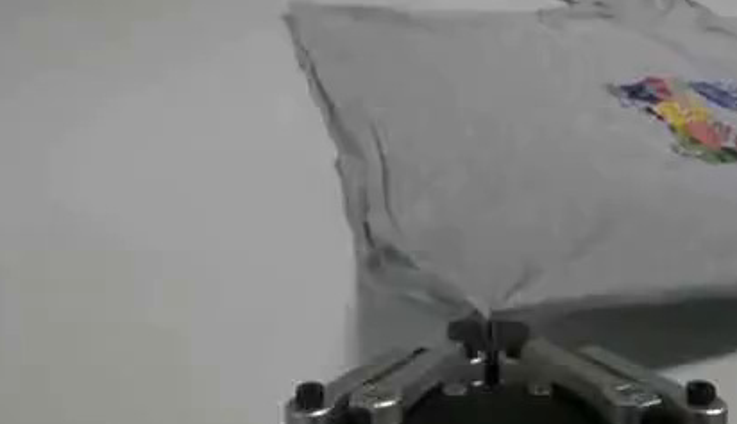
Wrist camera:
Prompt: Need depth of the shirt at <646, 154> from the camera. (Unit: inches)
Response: The camera is 17.3 in from the shirt at <646, 154>.

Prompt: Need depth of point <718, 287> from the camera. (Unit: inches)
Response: The camera is 12.5 in from point <718, 287>.

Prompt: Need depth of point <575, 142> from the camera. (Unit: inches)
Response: The camera is 17.7 in from point <575, 142>.

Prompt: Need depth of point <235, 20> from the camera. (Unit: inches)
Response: The camera is 23.5 in from point <235, 20>.

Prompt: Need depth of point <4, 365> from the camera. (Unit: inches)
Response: The camera is 11.5 in from point <4, 365>.

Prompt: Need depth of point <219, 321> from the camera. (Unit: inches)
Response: The camera is 12.4 in from point <219, 321>.

